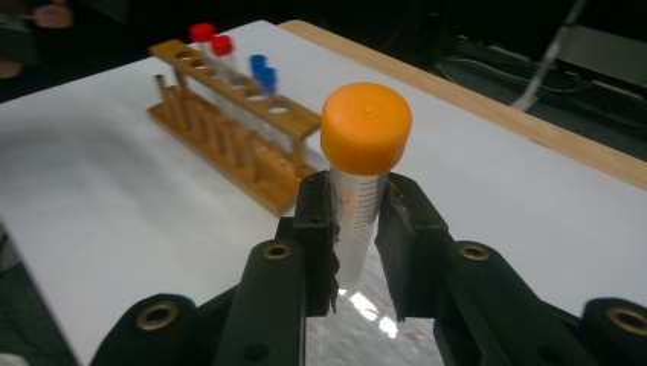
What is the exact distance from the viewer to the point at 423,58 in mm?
1712

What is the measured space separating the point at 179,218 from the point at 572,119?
1.88 meters

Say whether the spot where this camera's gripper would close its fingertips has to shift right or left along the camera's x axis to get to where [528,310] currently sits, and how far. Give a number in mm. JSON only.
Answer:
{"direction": "right", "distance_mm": 24}

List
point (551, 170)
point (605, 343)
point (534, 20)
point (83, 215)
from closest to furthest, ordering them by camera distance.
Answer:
1. point (605, 343)
2. point (83, 215)
3. point (551, 170)
4. point (534, 20)

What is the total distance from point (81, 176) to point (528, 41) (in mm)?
2300

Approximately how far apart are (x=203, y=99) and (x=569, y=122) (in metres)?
1.76

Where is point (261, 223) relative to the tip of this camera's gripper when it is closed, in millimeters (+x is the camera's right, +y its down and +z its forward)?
(-68, 33, 211)

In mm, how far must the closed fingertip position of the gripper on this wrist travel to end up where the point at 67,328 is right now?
262

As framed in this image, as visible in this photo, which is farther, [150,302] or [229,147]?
[229,147]

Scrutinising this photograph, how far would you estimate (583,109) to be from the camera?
5.423ft

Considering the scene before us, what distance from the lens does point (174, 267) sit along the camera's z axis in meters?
0.29

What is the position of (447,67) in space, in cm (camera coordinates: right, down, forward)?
(70.9, -65.1, 187.5)

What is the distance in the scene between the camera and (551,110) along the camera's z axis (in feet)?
5.37

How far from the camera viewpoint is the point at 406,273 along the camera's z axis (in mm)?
76

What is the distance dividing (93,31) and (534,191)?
106.2cm

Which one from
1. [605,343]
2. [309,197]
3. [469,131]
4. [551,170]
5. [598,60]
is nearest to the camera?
[605,343]

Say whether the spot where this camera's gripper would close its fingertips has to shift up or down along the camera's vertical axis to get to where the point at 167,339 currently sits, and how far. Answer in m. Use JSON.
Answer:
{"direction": "down", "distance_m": 0.018}

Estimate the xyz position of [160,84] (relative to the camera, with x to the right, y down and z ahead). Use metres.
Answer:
(-0.182, -0.110, 0.370)

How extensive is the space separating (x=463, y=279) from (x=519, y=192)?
1.183ft

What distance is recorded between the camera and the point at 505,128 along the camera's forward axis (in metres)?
0.48

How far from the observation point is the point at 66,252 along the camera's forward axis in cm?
29.1

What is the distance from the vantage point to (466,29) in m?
2.09

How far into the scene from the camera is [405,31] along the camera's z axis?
5.205 ft

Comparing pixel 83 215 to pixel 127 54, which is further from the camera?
pixel 127 54

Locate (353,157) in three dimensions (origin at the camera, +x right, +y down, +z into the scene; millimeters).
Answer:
(6, -5, 61)

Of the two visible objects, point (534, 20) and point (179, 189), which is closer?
point (179, 189)

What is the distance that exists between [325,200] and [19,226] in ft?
1.19
